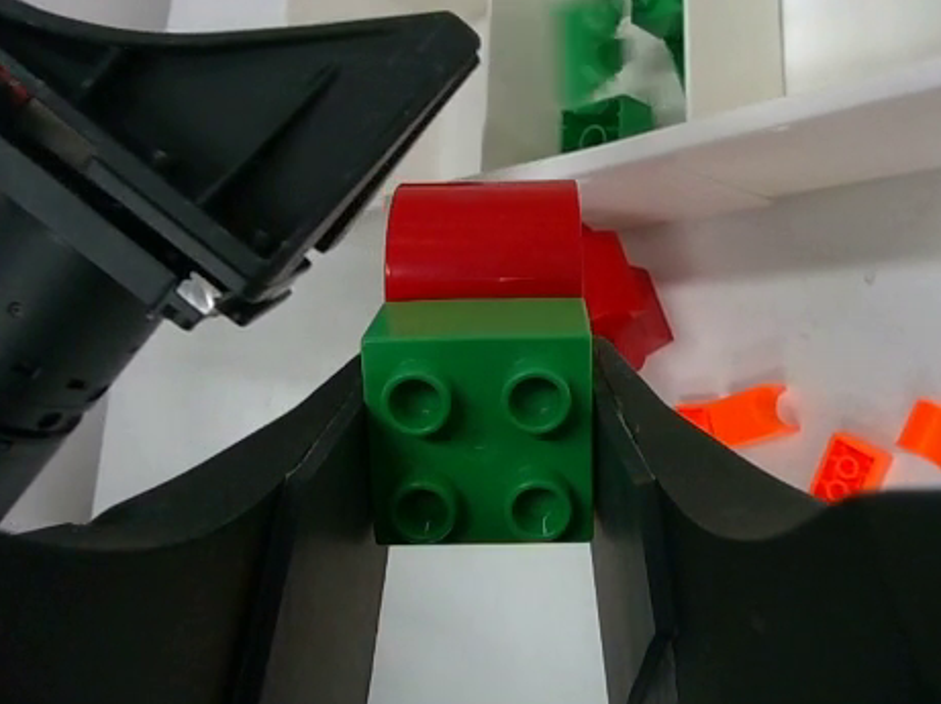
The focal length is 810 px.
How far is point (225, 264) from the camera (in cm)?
18.3
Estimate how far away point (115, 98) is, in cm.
19.0
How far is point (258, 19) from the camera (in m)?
0.609
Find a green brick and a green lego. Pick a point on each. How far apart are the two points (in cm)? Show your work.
Green brick: at (478, 386), depth ≈ 11.1 cm
Green lego: at (619, 117), depth ≈ 30.9 cm
Gap in the image plane ≈ 8.2 cm
Depth gap = 30.9 - 11.1 = 19.8 cm
Straight-line distance = √(gap in the image plane² + depth gap²) = √(8.2² + 19.8²) = 21.4 cm
